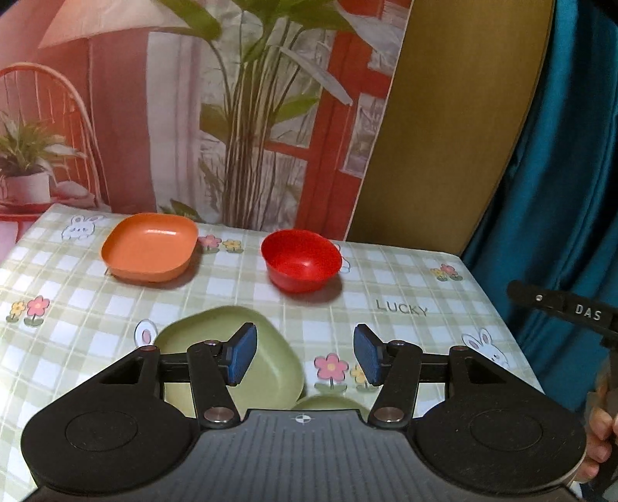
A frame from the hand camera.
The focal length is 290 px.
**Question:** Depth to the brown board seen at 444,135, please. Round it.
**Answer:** approximately 0.47 metres

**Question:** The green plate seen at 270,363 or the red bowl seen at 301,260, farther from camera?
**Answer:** the red bowl

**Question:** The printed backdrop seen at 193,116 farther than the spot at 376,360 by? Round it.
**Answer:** approximately 0.31 metres

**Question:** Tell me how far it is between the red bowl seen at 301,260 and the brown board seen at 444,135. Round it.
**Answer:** approximately 0.37 metres

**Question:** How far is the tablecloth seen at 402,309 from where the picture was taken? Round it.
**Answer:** approximately 0.44 metres

